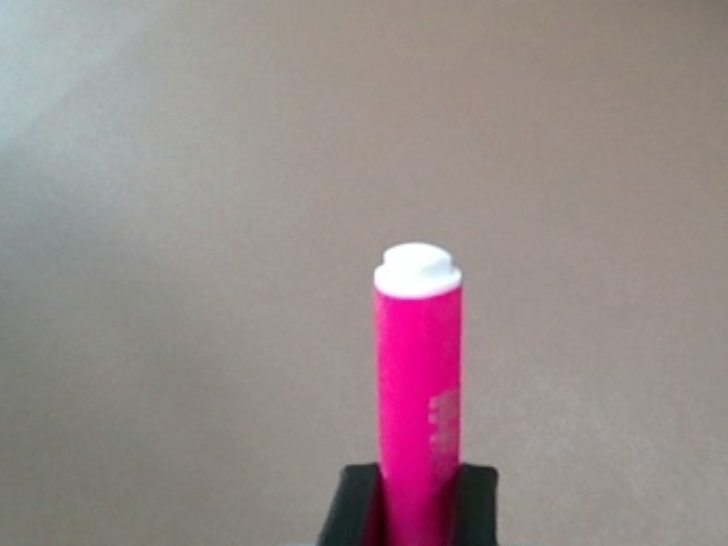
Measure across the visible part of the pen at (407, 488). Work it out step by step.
Real size ≈ 1.2 cm
Edges: (382, 488), (452, 488)
Size in the image = 452 − 382 = 70 px
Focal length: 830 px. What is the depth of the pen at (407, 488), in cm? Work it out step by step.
Distance from the camera = focal length × real size / size in the image = 830 × 1.2 / 70 = 14.2 cm
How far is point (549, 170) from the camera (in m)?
0.394
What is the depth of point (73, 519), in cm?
34.1
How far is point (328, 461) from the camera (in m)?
0.335
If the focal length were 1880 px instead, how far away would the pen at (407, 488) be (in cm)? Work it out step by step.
Distance from the camera = focal length × real size / size in the image = 1880 × 1.2 / 70 = 32.2 cm
